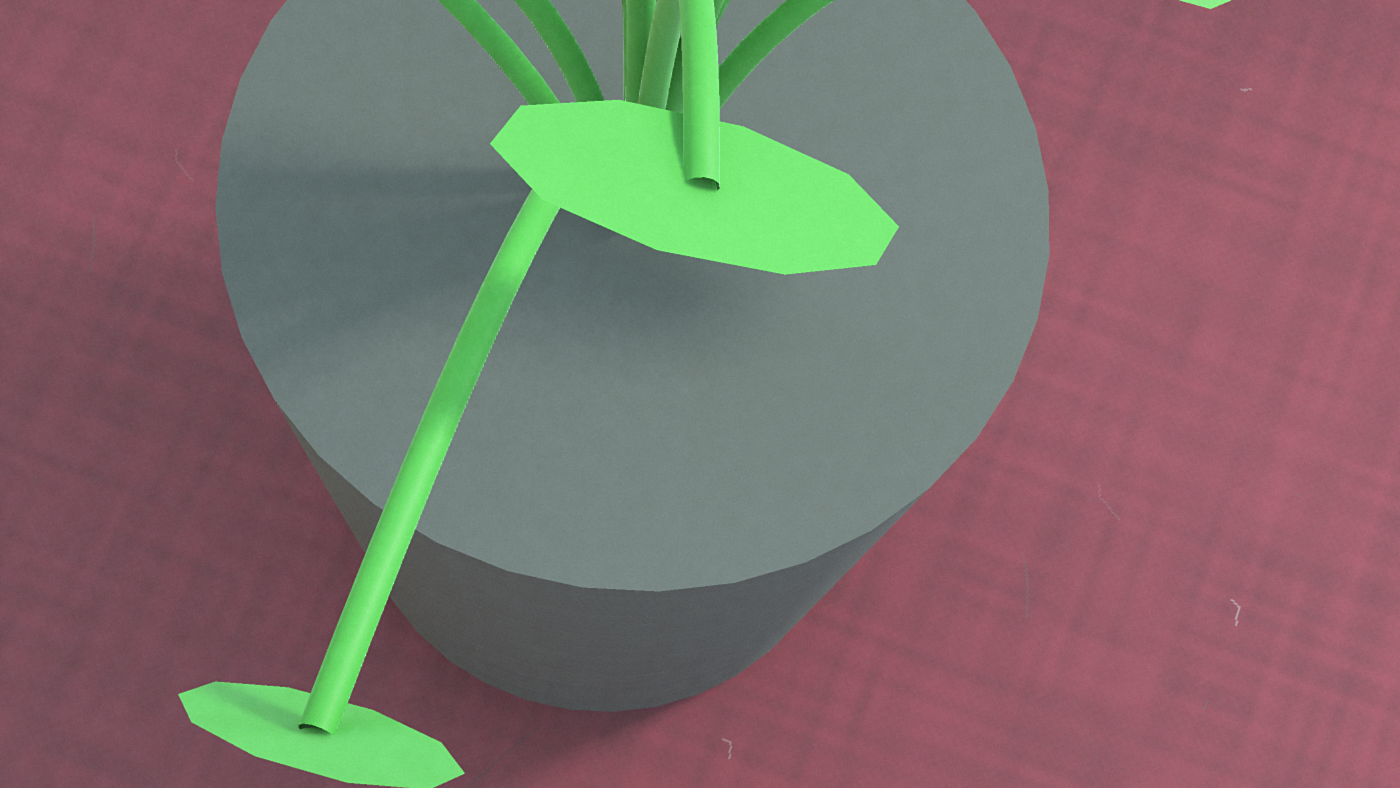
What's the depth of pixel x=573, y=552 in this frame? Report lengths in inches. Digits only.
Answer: 19.7
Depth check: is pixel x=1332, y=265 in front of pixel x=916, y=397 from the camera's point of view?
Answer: no
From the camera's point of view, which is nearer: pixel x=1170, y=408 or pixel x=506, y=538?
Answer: pixel x=506, y=538
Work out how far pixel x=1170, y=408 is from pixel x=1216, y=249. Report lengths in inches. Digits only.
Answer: 1.4
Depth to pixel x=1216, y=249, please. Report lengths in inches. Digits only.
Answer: 25.8
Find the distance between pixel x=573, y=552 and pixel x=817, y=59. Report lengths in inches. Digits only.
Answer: 3.6
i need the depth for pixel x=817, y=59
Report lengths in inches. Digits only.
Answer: 21.0
